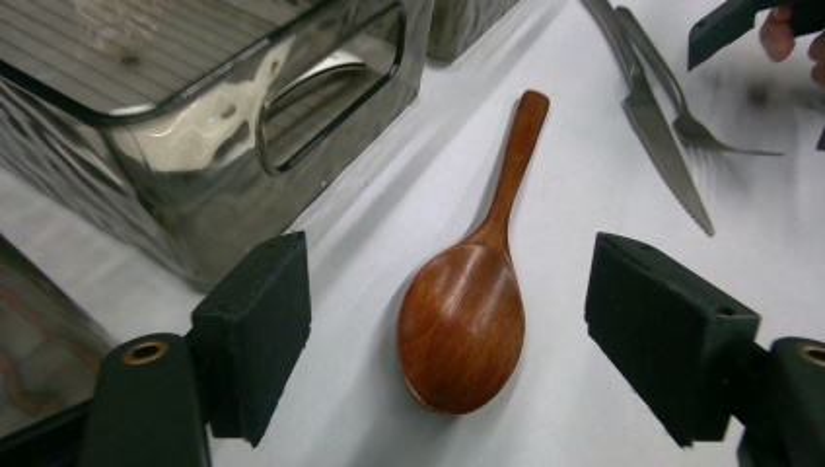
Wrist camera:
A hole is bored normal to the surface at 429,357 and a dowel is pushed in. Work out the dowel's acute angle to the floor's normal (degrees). 7
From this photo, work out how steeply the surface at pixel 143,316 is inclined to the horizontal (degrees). 0
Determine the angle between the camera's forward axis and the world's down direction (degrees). 36
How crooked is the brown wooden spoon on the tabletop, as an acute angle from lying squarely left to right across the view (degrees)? 67
